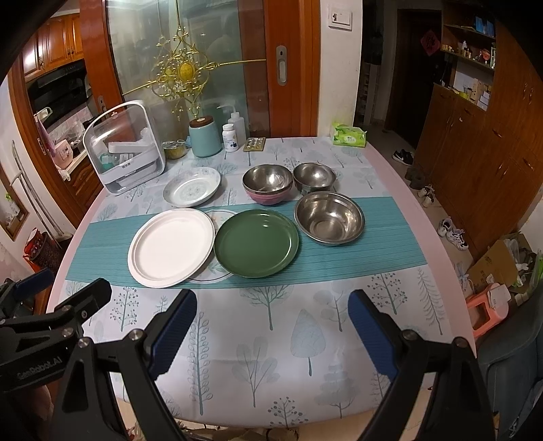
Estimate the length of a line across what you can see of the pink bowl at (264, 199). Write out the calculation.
True span ≈ 8.9 cm
Edge pixels: (251, 198), (289, 192)
Apparent span = √((289 - 251)² + (198 - 192)²) = 38 px
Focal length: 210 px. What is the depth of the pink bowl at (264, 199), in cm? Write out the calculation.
Depth = focal length · true span / apparent span = 210 · 8.9 / 38 = 49.2 cm
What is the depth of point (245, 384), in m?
0.264
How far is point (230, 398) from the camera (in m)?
0.248
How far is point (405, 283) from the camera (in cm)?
35.6
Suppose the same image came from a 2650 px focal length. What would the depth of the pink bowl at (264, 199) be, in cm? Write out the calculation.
Depth = focal length · true span / apparent span = 2650 · 8.9 / 38 = 620.7 cm
